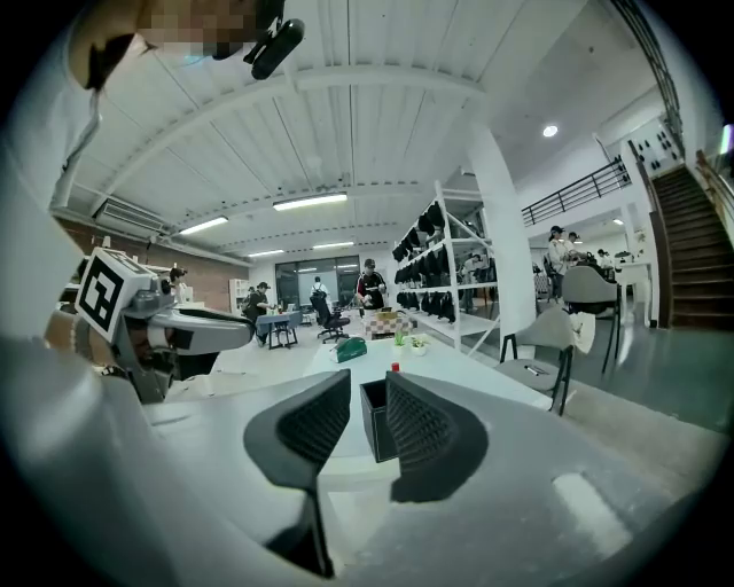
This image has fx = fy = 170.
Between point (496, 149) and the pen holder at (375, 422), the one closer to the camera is the pen holder at (375, 422).
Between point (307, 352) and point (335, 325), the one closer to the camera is point (307, 352).
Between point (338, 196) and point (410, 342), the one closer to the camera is point (410, 342).
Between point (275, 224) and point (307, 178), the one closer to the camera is point (307, 178).
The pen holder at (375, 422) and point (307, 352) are three hundred twenty-one centimetres apart.
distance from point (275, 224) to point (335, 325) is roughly two hundred seventy-three centimetres
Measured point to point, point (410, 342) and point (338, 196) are two hundred thirty-one centimetres apart.
